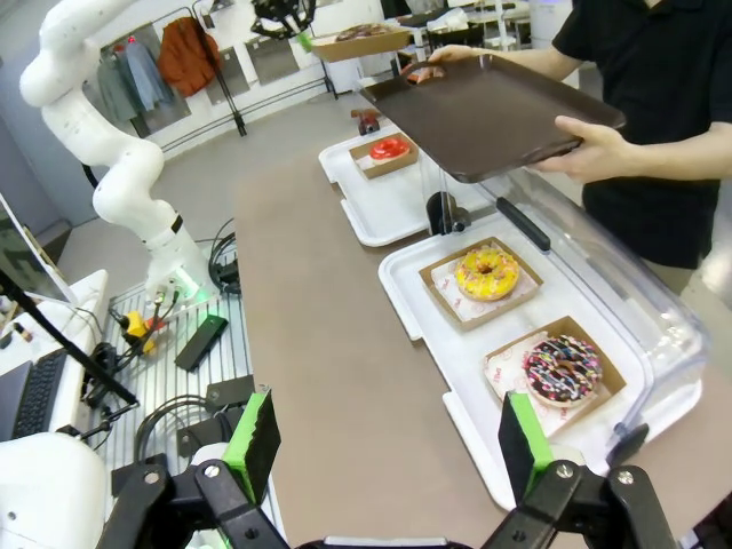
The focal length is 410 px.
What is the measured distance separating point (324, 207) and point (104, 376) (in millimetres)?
568

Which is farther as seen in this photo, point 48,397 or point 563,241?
point 48,397

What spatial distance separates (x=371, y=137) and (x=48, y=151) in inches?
148.06

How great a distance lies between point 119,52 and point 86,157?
3.23 m

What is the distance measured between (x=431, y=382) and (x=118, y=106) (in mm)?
3907

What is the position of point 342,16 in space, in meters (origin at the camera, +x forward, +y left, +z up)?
(3.441, 0.233, 2.600)

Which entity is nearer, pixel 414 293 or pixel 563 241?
pixel 563 241

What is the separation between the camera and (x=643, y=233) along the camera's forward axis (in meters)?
0.64

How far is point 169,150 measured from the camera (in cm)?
375.2

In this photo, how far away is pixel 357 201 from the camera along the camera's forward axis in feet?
2.83

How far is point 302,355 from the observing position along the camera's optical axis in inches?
24.18

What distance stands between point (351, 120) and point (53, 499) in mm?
3289

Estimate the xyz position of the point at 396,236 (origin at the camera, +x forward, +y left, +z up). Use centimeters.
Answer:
(71.5, -5.2, 8.3)

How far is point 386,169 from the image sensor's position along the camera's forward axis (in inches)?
35.52

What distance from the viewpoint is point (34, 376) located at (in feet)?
2.73

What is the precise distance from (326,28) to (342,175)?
337.5 centimetres

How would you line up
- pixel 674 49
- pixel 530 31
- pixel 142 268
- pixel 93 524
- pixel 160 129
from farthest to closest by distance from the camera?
pixel 160 129 → pixel 530 31 → pixel 142 268 → pixel 674 49 → pixel 93 524

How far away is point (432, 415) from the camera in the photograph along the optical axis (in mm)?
494

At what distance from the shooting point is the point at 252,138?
350.2 cm

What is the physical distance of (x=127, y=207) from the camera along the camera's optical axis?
0.79 m

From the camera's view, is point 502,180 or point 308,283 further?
point 308,283

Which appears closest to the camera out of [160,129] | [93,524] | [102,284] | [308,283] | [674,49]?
[93,524]

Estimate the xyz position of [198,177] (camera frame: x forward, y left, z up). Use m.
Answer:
(3.217, 1.417, 0.894)
